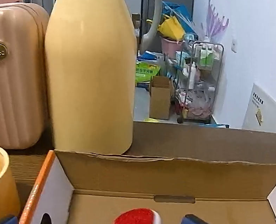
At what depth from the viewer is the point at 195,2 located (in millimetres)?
2589

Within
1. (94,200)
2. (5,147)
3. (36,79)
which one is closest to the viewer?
(94,200)

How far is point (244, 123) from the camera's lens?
147.7 centimetres

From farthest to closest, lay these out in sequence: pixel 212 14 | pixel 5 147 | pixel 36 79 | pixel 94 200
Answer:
1. pixel 212 14
2. pixel 5 147
3. pixel 36 79
4. pixel 94 200

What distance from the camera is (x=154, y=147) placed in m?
0.453

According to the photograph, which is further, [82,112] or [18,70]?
[82,112]

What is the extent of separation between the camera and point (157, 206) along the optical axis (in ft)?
1.063

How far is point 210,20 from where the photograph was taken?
217.1 cm

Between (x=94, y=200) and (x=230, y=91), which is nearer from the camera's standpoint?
(x=94, y=200)

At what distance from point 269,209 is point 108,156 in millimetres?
249

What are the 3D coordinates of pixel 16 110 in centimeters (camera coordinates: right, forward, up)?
(-17.6, 35.4, 0.6)

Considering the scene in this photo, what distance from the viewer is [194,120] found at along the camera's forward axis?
2.144 metres

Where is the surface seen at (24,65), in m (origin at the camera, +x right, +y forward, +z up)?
(-0.151, 0.331, 0.068)

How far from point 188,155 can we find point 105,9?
26.8 cm

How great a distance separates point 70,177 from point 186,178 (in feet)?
0.493

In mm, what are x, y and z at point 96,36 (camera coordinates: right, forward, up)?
(-52, 331, 100)

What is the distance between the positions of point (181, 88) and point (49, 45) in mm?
1877

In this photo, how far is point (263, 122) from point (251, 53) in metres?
0.452

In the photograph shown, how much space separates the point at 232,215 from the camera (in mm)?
320

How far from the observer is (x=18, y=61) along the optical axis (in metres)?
0.324

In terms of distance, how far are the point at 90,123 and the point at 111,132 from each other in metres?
0.038

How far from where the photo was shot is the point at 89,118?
0.375 m

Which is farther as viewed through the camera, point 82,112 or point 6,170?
point 82,112
